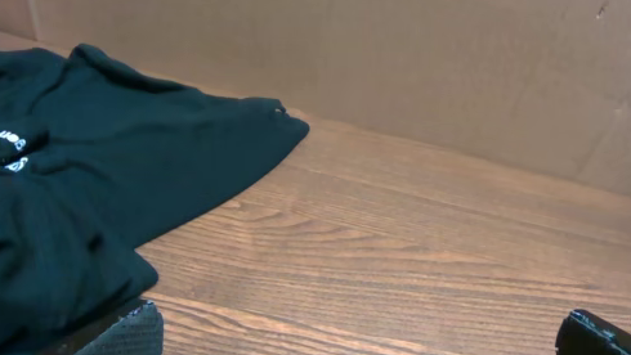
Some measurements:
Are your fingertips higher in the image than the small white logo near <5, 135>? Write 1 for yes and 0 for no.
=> 0
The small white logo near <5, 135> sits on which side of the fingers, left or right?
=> left
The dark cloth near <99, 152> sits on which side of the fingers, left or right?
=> left
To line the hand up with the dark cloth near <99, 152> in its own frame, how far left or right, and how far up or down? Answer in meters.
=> left by 0.234 m; down by 0.070 m
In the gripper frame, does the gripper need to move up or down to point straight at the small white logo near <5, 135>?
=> down
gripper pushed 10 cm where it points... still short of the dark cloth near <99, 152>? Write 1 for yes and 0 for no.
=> 1
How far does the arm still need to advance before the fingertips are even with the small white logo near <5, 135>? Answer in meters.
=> 0.234 m
